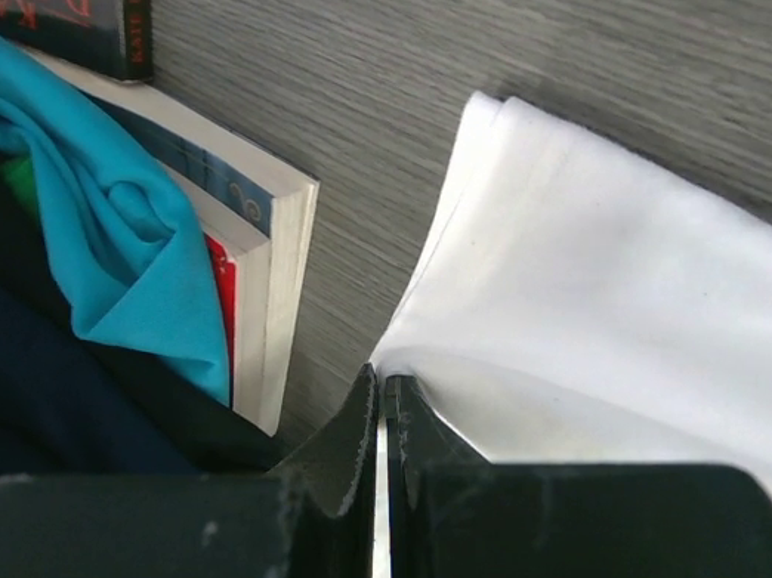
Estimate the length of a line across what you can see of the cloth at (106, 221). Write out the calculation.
Actual size: about 14.8 cm
Endpoints: (9, 43), (196, 385)
Size in pixels = sqrt((196 - 9)^2 + (385 - 43)^2) = 390 px
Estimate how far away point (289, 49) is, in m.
0.193
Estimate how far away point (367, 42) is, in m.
0.176
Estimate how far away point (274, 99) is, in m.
0.206
